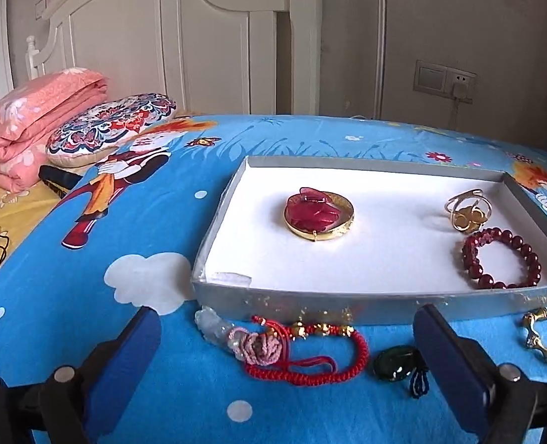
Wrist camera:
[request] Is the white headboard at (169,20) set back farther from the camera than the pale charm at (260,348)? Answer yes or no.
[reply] yes
